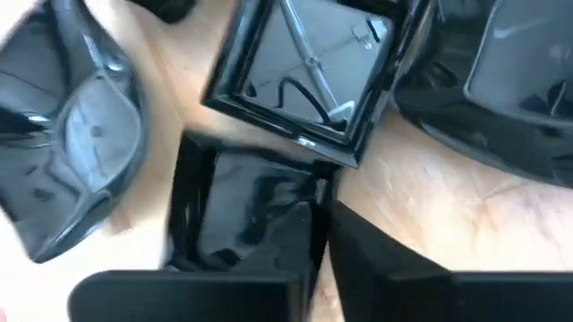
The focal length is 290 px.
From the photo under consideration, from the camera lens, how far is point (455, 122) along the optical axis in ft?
0.302

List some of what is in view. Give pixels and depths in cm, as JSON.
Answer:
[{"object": "square plate", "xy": [246, 219], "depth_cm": 11.4}]

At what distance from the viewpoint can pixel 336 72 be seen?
105 mm

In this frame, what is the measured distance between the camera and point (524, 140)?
0.085 m

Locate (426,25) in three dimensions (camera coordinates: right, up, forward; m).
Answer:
(0.047, 0.046, 0.096)

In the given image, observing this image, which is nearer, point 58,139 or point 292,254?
point 292,254

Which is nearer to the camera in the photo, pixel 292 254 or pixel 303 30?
pixel 292 254

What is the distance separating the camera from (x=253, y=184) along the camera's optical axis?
0.368 feet

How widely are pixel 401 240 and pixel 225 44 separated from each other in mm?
98

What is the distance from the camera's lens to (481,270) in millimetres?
97

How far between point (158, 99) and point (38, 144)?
0.165ft

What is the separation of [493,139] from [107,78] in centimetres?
14.4

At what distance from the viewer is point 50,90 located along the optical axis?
11.5cm

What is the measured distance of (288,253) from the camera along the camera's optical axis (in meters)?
0.065

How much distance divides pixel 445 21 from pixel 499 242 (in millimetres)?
76

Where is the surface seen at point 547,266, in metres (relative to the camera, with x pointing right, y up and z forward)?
(0.084, -0.034, 0.092)

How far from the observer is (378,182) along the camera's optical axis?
105 millimetres
